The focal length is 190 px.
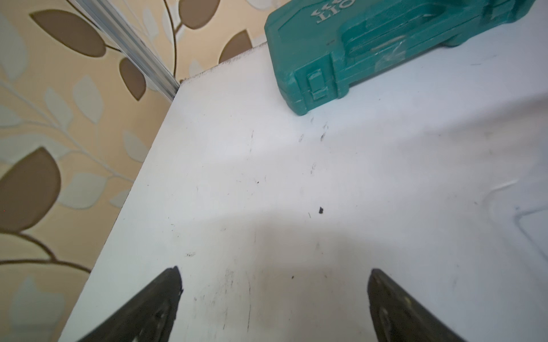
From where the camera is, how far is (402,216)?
0.140 m

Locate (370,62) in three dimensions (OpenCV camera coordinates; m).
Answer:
(0.096, -0.101, 0.188)

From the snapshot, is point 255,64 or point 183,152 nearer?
point 183,152

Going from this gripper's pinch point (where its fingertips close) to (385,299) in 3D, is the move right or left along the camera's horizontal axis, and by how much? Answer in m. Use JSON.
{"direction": "right", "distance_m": 0.046}

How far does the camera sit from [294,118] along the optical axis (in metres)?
0.239

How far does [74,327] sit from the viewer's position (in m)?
0.222

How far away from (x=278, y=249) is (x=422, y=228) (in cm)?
10.8

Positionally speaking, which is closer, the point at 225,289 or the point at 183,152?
the point at 225,289

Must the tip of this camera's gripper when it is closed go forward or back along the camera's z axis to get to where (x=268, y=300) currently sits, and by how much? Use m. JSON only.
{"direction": "forward", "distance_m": 0.053}

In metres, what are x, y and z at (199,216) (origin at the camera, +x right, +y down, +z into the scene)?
(-0.086, 0.050, 0.223)

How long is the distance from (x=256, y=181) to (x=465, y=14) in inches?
9.36

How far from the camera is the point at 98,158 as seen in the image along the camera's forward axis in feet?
1.038

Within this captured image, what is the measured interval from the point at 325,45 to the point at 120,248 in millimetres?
344

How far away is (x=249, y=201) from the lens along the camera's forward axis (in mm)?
204

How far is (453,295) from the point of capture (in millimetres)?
110

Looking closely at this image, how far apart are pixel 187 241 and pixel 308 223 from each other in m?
0.137

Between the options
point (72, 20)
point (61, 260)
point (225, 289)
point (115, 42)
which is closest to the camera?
point (225, 289)

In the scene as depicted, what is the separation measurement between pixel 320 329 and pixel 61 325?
35.3 cm

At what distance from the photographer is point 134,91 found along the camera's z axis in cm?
40.1

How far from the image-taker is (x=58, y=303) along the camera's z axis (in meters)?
0.257

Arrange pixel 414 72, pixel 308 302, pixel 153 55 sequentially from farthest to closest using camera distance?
pixel 153 55, pixel 414 72, pixel 308 302

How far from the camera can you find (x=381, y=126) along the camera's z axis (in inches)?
7.22

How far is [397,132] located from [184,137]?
1.031 ft

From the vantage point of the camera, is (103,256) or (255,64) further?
(255,64)

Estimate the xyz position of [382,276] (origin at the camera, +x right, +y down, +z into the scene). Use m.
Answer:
(0.049, 0.044, 0.085)

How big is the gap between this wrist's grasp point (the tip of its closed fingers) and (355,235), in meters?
0.081

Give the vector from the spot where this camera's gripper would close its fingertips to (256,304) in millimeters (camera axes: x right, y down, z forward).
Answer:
(-13, 48, 55)
